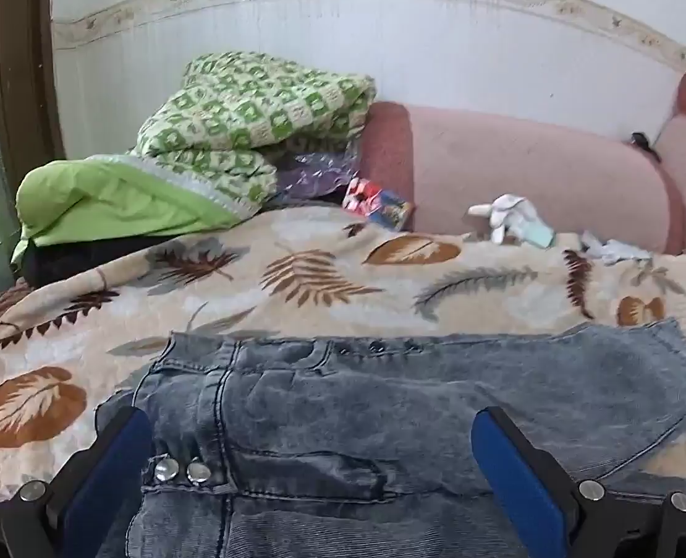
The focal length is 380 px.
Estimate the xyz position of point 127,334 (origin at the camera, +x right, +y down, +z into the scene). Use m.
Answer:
(-0.250, 0.063, 0.388)

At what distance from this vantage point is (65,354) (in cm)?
33.5

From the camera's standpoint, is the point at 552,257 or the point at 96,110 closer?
the point at 552,257

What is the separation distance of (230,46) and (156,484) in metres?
0.99

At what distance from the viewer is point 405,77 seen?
850 millimetres

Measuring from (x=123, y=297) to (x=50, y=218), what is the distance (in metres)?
0.20

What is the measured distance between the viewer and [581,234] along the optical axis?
2.264ft

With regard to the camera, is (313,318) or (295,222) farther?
(295,222)

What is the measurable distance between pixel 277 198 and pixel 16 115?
2.579 ft

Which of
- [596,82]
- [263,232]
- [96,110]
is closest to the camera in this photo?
[263,232]

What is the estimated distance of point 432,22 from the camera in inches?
30.60

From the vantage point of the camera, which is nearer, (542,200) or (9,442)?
(9,442)

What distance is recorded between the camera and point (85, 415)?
267 mm

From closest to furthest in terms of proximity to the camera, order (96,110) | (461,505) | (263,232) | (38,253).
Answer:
(461,505) < (38,253) < (263,232) < (96,110)

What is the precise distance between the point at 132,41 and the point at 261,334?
98.8 cm

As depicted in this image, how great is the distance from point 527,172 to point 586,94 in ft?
1.49

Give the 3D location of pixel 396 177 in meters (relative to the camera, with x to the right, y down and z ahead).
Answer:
(0.103, -0.191, 0.698)

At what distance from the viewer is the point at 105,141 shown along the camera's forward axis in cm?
94.5

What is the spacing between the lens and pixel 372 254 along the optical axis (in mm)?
637

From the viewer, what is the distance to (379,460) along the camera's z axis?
0.741 feet

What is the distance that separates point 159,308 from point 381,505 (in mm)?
364

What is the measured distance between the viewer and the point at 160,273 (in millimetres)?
510

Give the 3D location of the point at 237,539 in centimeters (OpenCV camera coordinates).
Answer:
(-5.6, 14.5, 16.9)
